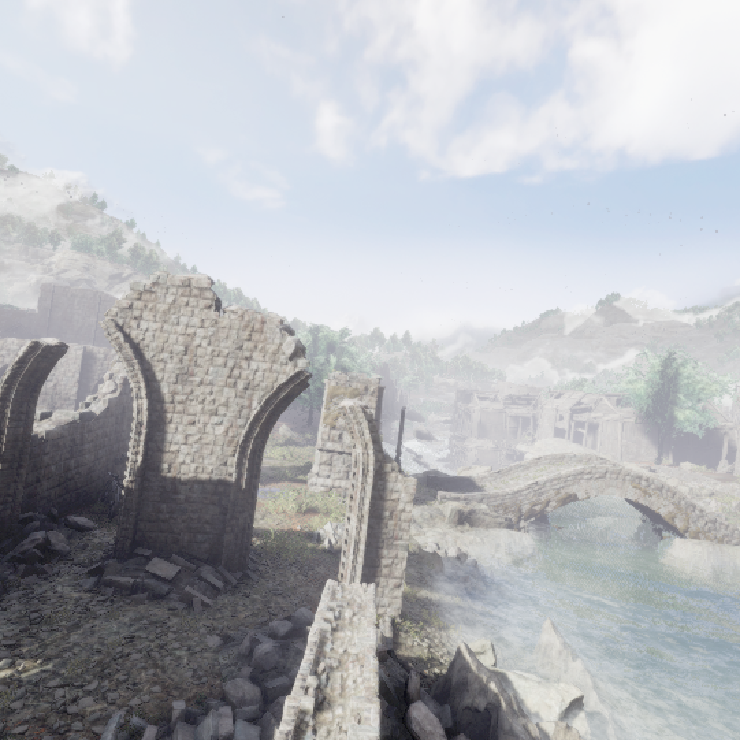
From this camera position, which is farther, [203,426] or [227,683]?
[203,426]

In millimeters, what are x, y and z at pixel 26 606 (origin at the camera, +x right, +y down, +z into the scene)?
(-7013, 4839, 9598)

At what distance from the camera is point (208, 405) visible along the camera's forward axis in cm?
1184

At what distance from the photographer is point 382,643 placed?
9.77 m

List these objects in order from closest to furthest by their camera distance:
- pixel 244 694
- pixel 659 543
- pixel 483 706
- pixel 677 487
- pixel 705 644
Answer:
pixel 244 694
pixel 483 706
pixel 705 644
pixel 659 543
pixel 677 487

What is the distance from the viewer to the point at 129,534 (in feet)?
38.2

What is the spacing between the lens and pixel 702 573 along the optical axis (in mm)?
22679

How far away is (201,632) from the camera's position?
31.0 feet

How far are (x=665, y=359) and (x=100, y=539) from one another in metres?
51.3

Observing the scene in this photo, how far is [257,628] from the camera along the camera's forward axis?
10049 millimetres

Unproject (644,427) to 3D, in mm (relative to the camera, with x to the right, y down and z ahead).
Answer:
(34965, 7297, 54256)

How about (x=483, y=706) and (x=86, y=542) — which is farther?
(x=86, y=542)

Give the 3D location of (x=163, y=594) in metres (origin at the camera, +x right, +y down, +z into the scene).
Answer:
(-4.64, 5.06, 10.41)

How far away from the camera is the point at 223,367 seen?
38.8ft

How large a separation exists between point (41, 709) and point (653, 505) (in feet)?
90.9

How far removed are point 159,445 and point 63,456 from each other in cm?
621

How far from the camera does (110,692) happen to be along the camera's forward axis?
7.41 metres

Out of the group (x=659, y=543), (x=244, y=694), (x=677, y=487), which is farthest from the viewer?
(x=677, y=487)

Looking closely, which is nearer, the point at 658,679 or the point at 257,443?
the point at 257,443

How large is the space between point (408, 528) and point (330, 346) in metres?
43.1

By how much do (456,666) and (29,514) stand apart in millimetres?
12159

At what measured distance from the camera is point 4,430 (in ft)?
37.8

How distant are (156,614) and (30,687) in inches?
103
